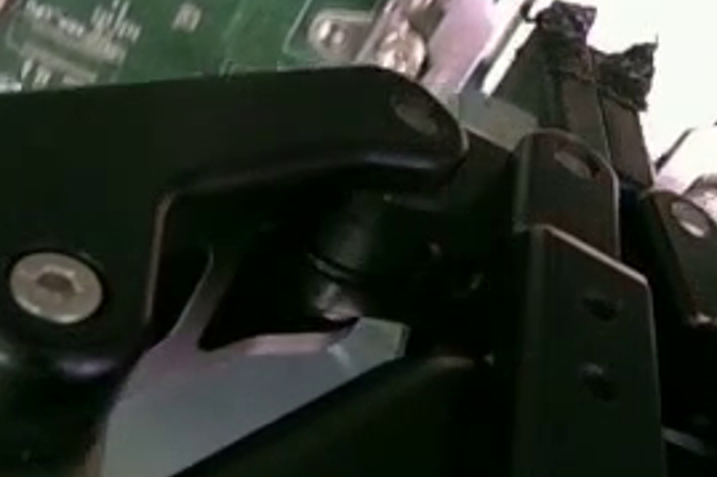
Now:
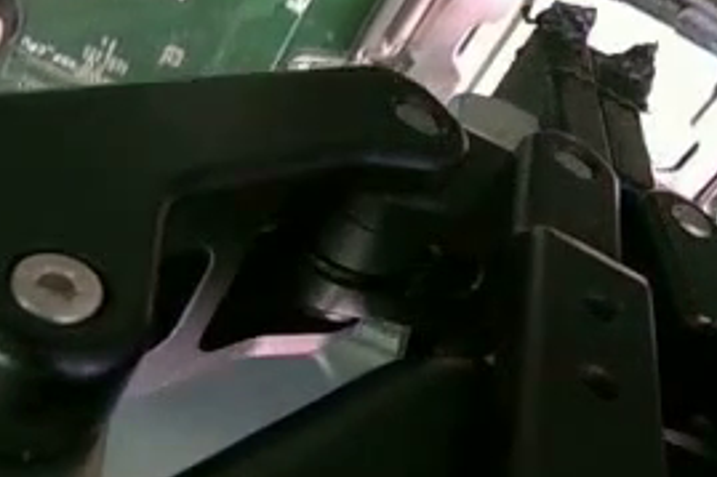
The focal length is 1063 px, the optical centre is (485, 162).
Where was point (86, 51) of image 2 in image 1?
[96, 15]
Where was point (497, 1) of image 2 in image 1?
out of view
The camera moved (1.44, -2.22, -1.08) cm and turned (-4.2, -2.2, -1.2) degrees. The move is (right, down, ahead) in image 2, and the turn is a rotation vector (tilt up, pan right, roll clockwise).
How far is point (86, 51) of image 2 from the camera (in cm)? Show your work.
In image 1: (96, 15)
Lens distortion: small
With the camera's turn undone = (96, 15) rotated by (4.2, 2.2, 1.2) degrees = (141, -71)
Disparity in y = -71 − 51 = -122 px
Pixels from centre = -71 − 162 = -233 px
Depth = (focal length × move down − pixels from centre × move ahead) ÷ disparity = (1063 × (-2.22) − (-233) × (-1.08)) ÷ (-122) = (-2359.86 − 251.64) ÷ (-122) = -2611.5 ÷ (-122) = 21.4 cm
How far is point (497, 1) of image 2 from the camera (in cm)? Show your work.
In image 1: out of view, so can't triangulate
Depth by eye ≈ 19.2 cm
